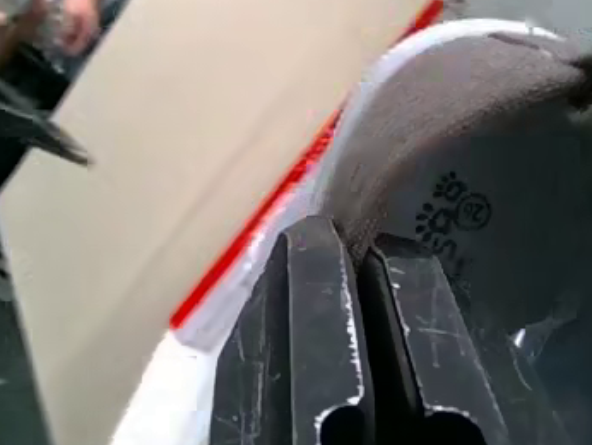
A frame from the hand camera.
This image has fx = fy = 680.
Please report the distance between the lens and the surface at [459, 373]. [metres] Maybe 0.063 metres.
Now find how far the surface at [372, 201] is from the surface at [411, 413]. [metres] 0.035 metres or so.
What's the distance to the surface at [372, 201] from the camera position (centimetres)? 8.9 centimetres, roughly.
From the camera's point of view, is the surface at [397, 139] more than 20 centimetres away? no
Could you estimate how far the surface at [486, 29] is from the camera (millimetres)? Estimated at 102 millimetres.
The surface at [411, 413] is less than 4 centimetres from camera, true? no
